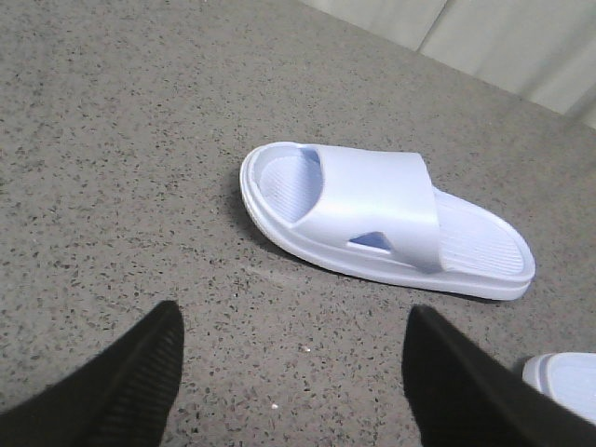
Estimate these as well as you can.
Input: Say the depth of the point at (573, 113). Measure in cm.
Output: 68.5 cm
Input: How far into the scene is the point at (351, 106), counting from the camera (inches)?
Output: 17.5 in
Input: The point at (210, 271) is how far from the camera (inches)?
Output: 10.4 in
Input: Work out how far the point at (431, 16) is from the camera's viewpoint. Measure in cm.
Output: 56.3 cm
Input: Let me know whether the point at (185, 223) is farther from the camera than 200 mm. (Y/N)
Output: Y
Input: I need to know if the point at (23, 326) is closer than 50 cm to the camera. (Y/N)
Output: Y
